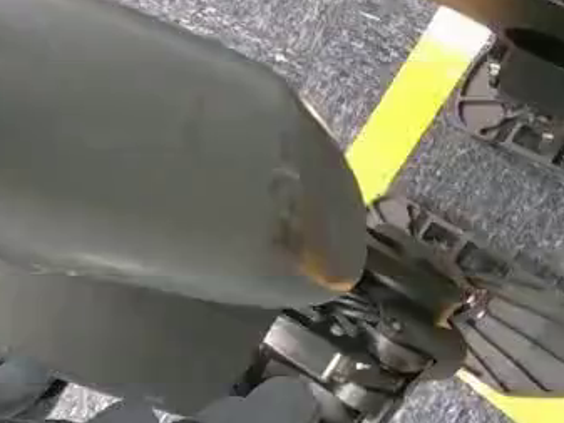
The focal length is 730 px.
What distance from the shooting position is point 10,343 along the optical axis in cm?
20.1

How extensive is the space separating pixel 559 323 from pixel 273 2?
15.78 inches

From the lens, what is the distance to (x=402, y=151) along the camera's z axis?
0.641 metres

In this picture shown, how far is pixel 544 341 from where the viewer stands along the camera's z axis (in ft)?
1.789

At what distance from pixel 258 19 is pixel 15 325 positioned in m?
0.594

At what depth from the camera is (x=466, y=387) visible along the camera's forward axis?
570 millimetres

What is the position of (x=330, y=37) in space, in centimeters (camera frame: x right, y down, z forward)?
(4.1, -16.2, 70.4)

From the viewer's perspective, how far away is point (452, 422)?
568 millimetres

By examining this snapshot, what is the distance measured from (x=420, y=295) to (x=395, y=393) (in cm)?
3.5

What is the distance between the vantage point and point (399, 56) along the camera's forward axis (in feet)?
2.190

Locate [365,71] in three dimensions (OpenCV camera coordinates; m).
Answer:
(0.070, -0.125, 0.678)

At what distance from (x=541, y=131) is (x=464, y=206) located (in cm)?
7.7

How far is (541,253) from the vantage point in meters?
0.569

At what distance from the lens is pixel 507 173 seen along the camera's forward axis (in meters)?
0.595

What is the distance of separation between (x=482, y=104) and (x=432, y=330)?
1.245 feet

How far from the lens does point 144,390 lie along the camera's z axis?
0.221 metres

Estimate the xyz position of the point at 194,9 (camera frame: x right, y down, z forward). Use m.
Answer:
(-0.096, -0.220, 0.789)
